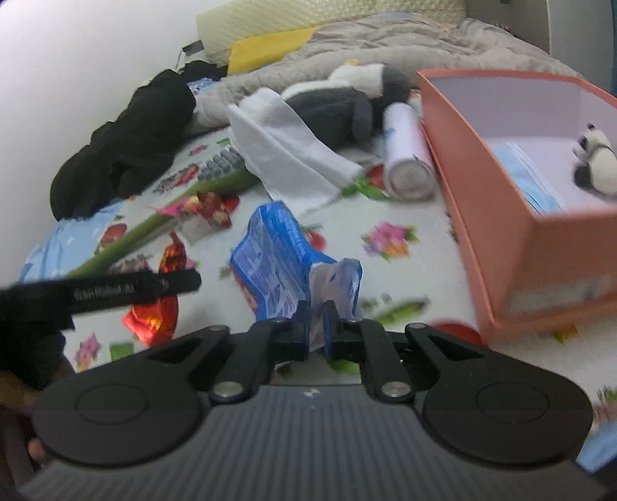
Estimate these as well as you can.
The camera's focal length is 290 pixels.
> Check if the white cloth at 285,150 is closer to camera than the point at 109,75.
Yes.
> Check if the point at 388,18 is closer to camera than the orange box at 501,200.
No.
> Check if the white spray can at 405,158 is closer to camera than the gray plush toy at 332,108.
Yes.
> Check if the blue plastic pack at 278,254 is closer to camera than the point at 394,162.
Yes.
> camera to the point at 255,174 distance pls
Around 39.7 centimeters.
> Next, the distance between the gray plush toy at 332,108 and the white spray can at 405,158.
Around 14.7 centimeters.
